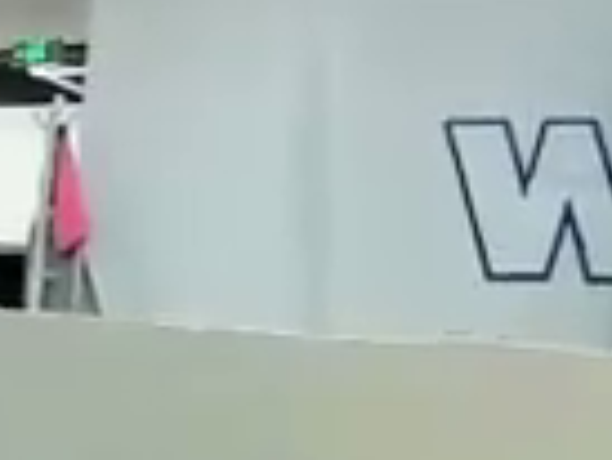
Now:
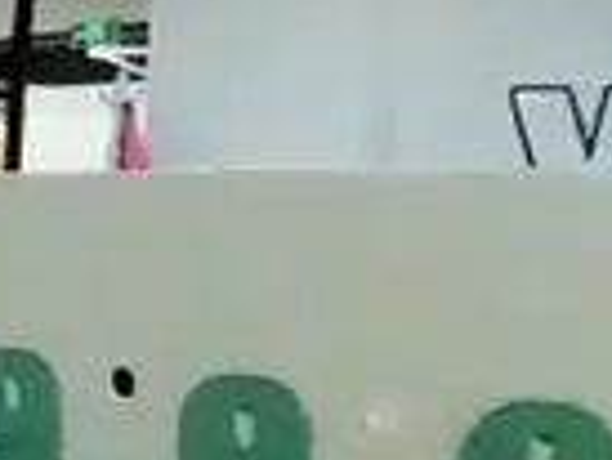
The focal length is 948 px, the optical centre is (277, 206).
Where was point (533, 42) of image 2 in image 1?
[470, 74]
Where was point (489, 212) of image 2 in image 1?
[261, 378]
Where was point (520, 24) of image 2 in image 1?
[457, 55]
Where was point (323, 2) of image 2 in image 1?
[261, 30]
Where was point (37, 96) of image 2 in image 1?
out of view
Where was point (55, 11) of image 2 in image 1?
out of view
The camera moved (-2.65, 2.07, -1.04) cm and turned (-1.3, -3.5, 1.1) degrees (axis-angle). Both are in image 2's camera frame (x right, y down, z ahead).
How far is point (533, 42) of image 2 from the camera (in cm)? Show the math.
In image 1: (470, 74)
Lens distortion: too large to triangulate
Depth by eye ~ 256.8 cm
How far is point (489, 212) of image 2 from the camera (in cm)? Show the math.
In image 1: (261, 378)
Lens distortion: small
Corrected for the turn = (261, 378) rotated by (1.3, 3.5, -1.1) degrees = (322, 356)
Parallax in x = 322 - 489 = -167 px
Pixels from centre = 322 - 277 = 45 px
Depth = (focal length * move right - pixels from centre * move ahead) / parallax = (948 * (-2.65) - 45 * (-1.04)) / (-167) = (-2512.2 - (-46.8)) / (-167) = -2465.4 / (-167) = 14.8 cm
